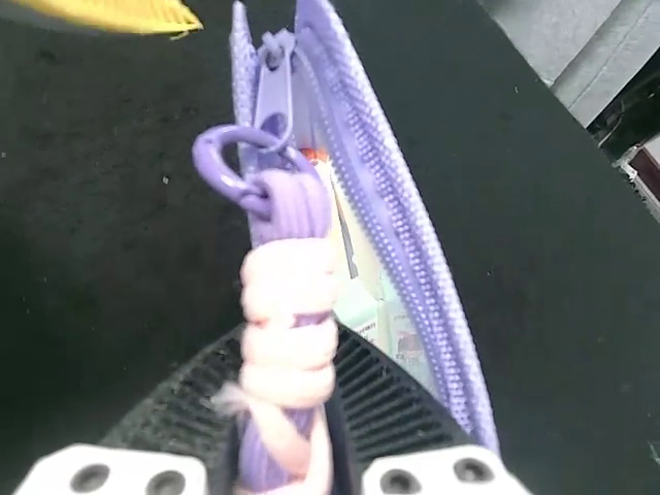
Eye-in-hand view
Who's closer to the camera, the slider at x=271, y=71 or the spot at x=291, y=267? The spot at x=291, y=267.
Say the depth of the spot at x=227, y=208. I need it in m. Approximately 0.294 m.
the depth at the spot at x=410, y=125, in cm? Approximately 36.8 cm.
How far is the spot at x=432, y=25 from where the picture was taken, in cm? Approximately 41.0 cm.
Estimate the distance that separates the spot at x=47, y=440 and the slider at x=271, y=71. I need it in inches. Approximately 8.5 in.
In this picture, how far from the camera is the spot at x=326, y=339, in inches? Approximately 3.9 in.
